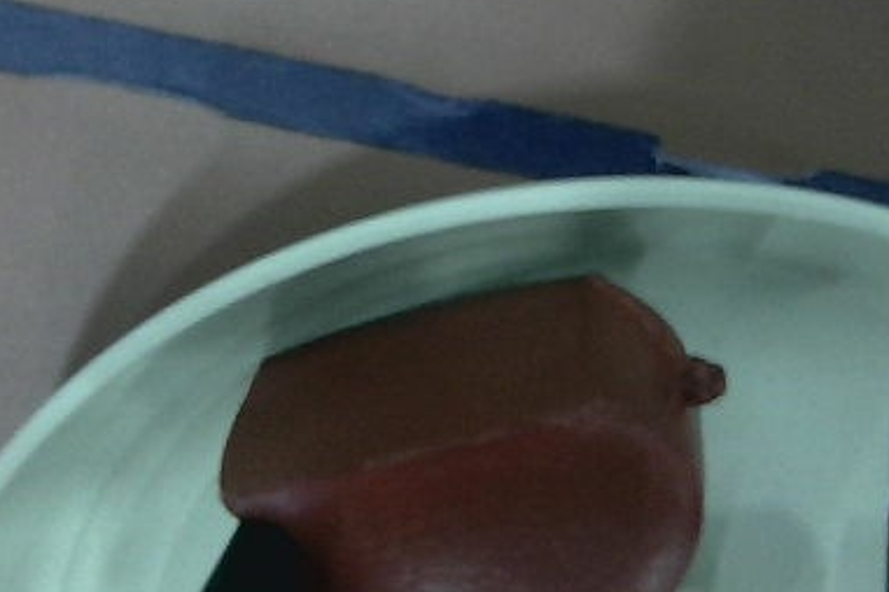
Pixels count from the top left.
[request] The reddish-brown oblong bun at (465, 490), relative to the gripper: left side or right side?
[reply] left
